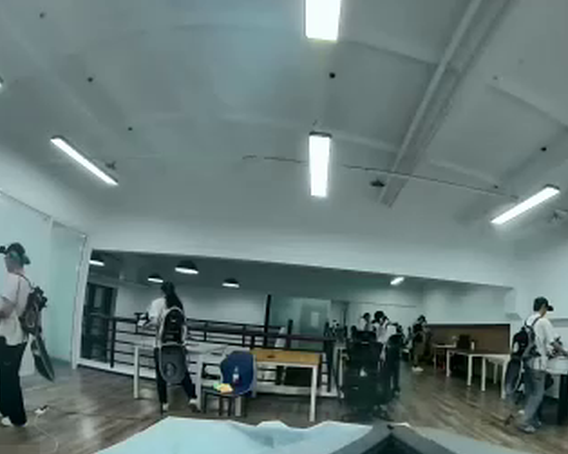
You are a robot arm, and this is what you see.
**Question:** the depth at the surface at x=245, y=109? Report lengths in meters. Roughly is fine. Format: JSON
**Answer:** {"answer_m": 3.5}

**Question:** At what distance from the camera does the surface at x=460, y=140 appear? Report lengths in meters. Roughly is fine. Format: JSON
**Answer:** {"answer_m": 2.7}

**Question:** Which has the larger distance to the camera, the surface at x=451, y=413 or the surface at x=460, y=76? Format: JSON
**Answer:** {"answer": "surface at x=451, y=413"}

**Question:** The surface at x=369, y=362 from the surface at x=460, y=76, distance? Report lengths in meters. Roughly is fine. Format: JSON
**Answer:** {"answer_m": 3.5}

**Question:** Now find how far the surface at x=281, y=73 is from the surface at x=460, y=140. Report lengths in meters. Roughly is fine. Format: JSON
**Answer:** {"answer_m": 2.1}

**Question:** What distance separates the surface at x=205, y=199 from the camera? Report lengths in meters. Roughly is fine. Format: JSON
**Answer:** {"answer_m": 4.9}

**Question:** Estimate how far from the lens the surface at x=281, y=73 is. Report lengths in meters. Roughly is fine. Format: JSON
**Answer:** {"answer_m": 2.8}

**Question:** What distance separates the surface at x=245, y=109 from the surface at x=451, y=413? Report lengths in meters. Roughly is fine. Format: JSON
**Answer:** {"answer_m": 4.8}

